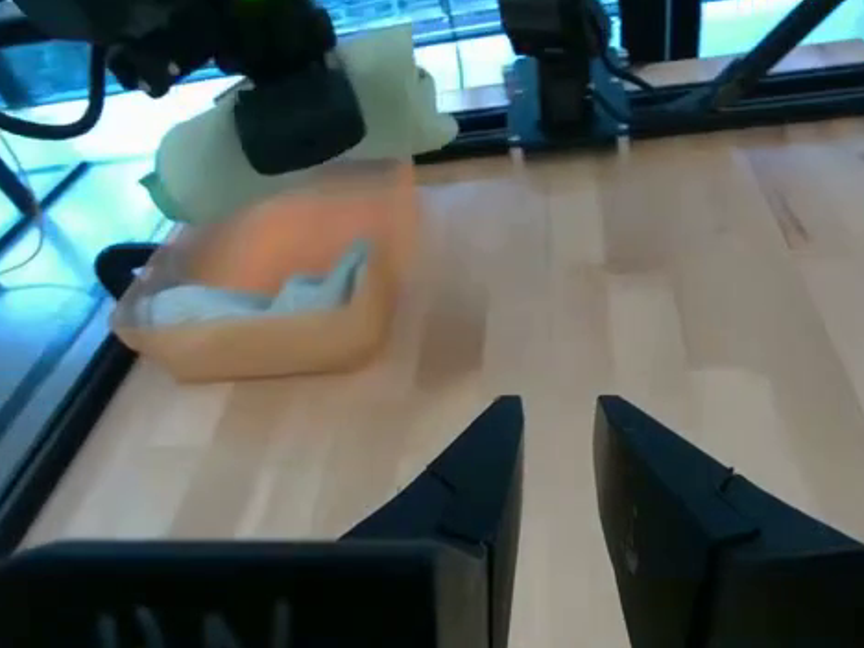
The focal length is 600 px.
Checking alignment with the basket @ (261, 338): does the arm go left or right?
left
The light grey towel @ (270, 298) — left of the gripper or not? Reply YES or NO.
YES
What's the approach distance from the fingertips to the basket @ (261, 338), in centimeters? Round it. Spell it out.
twenty-nine centimetres
